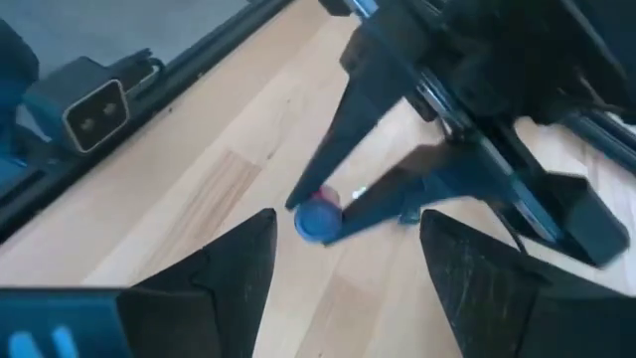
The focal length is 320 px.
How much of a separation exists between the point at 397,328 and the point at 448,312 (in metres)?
0.185

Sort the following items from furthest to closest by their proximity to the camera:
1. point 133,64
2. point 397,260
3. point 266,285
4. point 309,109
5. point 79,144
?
point 309,109 > point 397,260 > point 133,64 > point 79,144 > point 266,285

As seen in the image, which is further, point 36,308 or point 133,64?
point 133,64

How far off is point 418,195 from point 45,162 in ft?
0.771

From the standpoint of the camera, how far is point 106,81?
201 mm

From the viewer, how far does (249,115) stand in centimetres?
29.6

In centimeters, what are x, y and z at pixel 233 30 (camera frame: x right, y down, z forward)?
(-8.7, -15.3, 33.6)

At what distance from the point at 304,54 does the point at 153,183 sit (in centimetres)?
21.8

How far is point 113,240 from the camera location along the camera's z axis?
0.690 feet

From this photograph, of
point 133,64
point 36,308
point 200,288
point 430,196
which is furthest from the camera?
point 133,64

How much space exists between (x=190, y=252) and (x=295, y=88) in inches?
7.56

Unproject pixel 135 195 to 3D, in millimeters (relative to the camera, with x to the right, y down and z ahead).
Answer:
(-128, 12, 229)

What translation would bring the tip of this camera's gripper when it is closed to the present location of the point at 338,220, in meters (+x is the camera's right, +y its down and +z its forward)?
(-0.002, -0.001, 0.026)

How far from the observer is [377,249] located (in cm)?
28.0

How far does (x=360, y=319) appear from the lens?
24.5 centimetres

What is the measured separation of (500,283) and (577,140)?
0.570 meters

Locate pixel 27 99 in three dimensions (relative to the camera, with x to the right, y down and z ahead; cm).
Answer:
(-16.4, -4.4, 18.3)

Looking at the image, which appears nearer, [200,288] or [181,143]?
[200,288]

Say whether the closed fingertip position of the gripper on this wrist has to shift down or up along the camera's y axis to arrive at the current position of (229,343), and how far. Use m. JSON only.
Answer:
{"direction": "down", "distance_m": 0.018}

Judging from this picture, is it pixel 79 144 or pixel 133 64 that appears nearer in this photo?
pixel 79 144

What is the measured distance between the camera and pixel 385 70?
0.124m

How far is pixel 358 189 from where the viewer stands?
302mm

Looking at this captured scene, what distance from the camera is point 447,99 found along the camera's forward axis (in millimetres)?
129

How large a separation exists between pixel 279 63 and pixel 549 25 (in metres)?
0.274

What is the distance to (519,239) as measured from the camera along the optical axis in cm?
33.9

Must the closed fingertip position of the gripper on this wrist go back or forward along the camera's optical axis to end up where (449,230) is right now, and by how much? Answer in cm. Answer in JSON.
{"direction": "back", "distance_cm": 2.1}

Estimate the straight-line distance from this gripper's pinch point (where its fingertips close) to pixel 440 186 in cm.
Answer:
5.0
